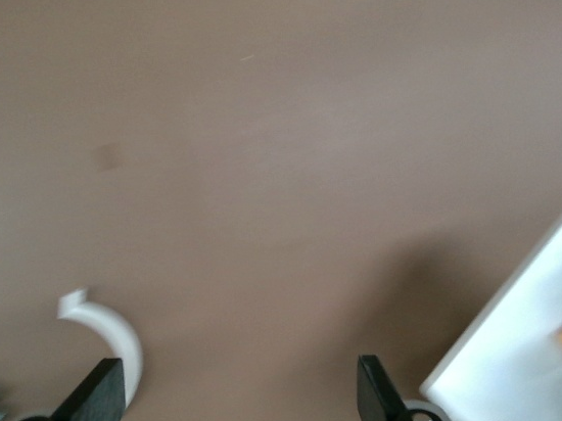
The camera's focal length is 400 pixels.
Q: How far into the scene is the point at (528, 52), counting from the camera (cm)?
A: 59.7 centimeters.
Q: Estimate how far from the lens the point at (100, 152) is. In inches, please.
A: 18.7 inches.
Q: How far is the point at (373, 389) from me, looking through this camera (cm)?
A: 12.4 centimeters.
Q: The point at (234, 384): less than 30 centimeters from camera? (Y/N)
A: N.
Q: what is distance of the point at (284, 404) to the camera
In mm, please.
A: 523 millimeters.
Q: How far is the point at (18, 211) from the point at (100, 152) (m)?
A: 0.117 meters.
